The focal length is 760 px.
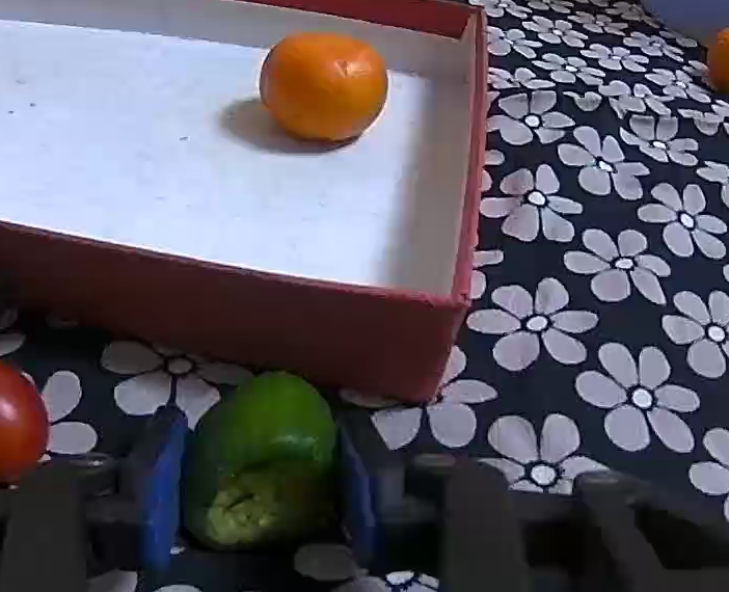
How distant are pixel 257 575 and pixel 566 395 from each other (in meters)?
0.10

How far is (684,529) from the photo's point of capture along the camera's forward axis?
79 mm

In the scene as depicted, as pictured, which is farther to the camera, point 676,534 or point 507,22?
point 507,22

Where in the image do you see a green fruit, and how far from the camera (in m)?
[263,471], 0.127 m

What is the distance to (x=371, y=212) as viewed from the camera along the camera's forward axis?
245 millimetres

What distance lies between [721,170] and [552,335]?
136mm

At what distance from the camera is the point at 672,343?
21.4 centimetres

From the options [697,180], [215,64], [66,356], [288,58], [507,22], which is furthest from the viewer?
[507,22]

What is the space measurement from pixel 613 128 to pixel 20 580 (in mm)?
286

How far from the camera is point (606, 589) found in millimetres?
74

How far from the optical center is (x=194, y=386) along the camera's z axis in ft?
0.60

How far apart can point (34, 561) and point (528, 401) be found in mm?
141

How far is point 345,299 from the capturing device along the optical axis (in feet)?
0.55

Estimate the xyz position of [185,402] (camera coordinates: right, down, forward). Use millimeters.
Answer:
(-42, 26, 180)

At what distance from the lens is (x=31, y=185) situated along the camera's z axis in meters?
0.24

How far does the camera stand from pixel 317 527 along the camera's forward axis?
133 millimetres

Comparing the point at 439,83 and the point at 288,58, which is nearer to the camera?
the point at 288,58

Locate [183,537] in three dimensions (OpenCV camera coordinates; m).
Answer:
(-0.031, 0.044, 0.131)
